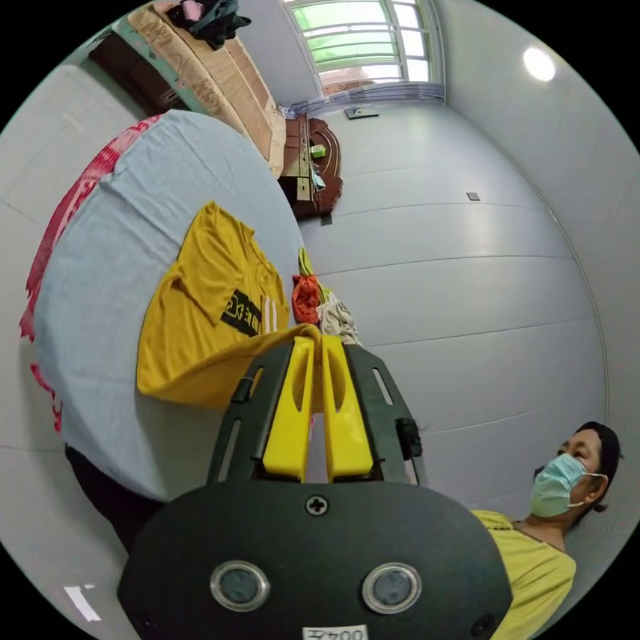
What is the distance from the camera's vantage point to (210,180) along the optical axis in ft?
1.646

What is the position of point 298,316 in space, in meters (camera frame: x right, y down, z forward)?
(-0.114, -0.021, 1.099)

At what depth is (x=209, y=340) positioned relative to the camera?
17.36 inches

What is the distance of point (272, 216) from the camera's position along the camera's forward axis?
957mm

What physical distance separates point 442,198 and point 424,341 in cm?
142.5

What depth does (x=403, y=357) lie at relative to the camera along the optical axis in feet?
4.687

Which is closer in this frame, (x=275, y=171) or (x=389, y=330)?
(x=389, y=330)

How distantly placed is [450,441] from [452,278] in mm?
1233

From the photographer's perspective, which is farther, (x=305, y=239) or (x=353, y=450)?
(x=305, y=239)

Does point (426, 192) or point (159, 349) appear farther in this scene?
point (426, 192)

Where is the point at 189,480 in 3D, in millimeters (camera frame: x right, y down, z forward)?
(-259, 305, 285)

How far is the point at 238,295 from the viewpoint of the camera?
58.3 cm

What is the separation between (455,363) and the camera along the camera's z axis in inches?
51.59

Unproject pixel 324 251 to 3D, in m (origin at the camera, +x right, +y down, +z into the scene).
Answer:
(0.040, -0.611, 1.844)

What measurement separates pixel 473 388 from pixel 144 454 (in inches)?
68.49

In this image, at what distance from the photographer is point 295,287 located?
1.126 m

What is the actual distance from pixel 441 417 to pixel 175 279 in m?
1.638

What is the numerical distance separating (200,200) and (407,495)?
654 millimetres

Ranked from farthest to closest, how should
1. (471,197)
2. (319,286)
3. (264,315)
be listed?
(471,197), (319,286), (264,315)

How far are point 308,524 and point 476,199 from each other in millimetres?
2504

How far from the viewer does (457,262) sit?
1480 millimetres

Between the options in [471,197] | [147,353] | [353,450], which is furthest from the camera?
[471,197]

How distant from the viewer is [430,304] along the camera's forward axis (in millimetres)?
1470
